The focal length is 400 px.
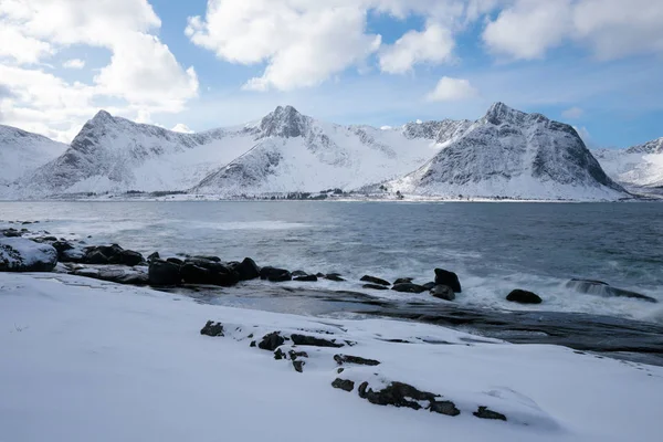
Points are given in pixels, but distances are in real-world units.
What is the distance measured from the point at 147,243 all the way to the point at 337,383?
4094 cm

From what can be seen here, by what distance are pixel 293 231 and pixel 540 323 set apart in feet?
142

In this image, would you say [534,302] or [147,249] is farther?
[147,249]

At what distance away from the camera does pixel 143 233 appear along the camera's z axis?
174 ft

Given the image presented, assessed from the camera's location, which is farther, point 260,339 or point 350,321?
point 350,321

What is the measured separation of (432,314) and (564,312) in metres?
6.56

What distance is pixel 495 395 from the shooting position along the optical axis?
631 cm

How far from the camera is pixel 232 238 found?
48562mm

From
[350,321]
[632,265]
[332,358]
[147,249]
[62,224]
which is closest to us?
[332,358]

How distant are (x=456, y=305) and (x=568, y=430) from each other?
1362cm

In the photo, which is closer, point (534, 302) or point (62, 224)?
point (534, 302)

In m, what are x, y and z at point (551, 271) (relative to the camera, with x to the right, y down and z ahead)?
(15.15, 3.46, 27.81)

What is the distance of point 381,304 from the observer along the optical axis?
1831 cm

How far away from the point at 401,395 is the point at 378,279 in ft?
59.2

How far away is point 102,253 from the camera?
92.7 feet

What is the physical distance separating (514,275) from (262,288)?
53.4 feet

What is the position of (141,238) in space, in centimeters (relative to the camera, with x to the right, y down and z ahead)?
(-2239, 202, 4781)

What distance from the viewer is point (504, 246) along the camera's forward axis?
40844mm

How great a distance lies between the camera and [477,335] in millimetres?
13531

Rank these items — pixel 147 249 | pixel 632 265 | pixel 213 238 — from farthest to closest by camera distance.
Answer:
pixel 213 238 → pixel 147 249 → pixel 632 265

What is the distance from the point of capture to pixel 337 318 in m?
15.0

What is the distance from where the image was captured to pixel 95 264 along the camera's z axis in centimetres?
2675

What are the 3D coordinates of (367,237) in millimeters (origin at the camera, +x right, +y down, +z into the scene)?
(4462, 1991, 50281)
